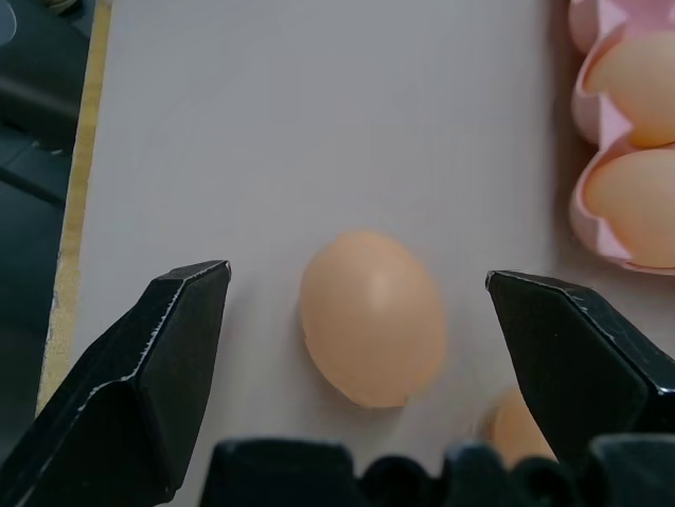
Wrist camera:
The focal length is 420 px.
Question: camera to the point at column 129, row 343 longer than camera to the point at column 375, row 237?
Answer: no

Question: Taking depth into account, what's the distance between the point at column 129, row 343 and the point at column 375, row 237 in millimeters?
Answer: 68

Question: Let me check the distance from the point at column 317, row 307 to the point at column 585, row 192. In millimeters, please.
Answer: 99

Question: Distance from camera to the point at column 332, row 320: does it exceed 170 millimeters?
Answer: no

